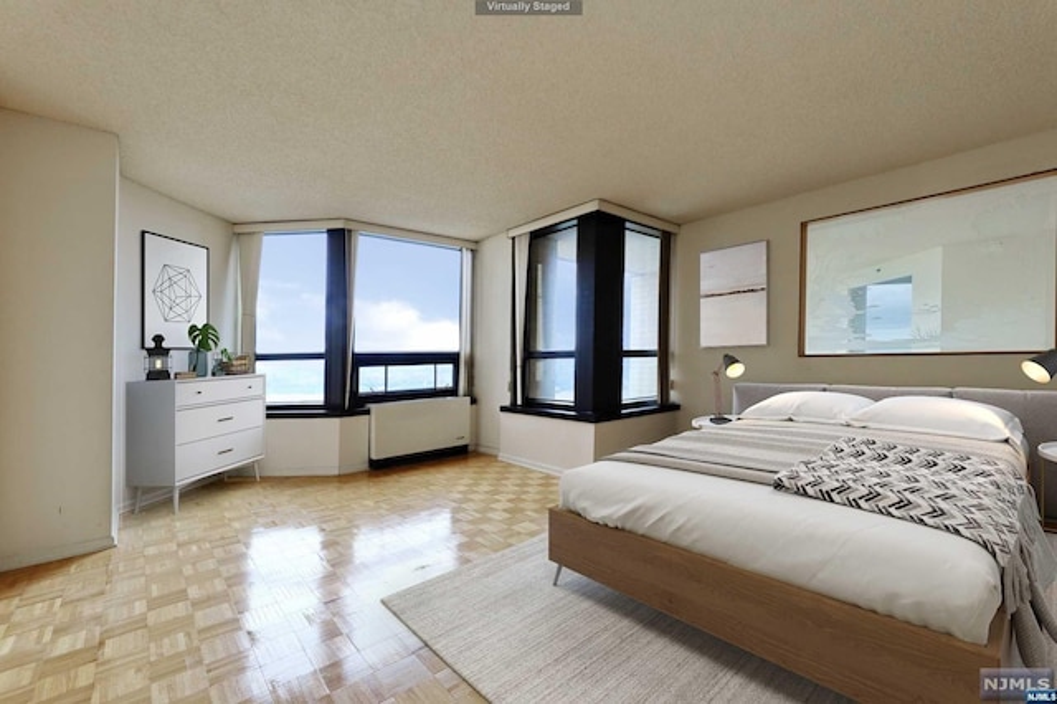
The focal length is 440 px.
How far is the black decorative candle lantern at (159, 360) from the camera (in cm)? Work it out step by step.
Opposite edges: (159, 333), (158, 380)
Actual size ≈ 36.3 cm
Size in pixels = √((159 − 158)² + (380 − 333)²) = 47 px
Distance from the camera = focal length × actual size / size in pixels = 440 × 36.3 / 47 = 339.8 cm
